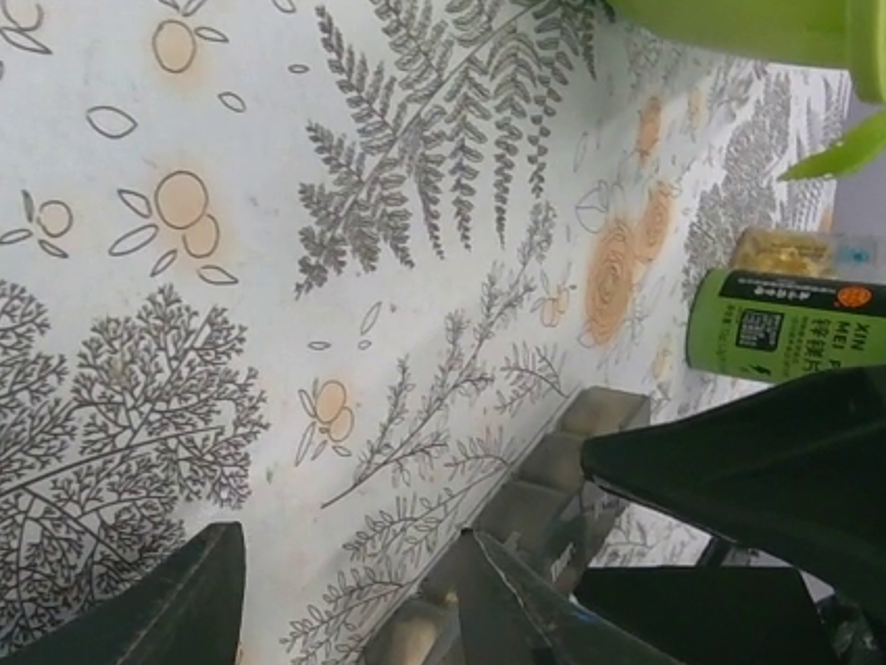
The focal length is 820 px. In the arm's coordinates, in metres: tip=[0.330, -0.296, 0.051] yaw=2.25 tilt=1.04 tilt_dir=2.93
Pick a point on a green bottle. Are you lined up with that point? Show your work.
Green bottle: pixel (832, 324)
Going straight down, the gripper lands at: (230, 507)
Offset right in the picture ≈ 0.279 m
Offset up in the picture ≈ 0.010 m
Picture right, in the arm's axes = (cos(yaw), sin(yaw)) = (cos(2.25), sin(2.25)) = (-0.628, 0.778)
Picture up, in the arm's axes = (-sin(yaw), cos(yaw)) = (-0.778, -0.628)
Move = offset right × picture right + offset up × picture up = 0.279 × (-0.628, 0.778) + 0.010 × (-0.778, -0.628) = (-0.183, 0.211) m
New position = tip + move = (0.330, -0.296) + (-0.183, 0.211) = (0.147, -0.085) m
Distance to move = √((-0.183)² + 0.211²) = 0.279 m
Lined up (within 0.02 m)? 0.279 ≥ 0.02, so no
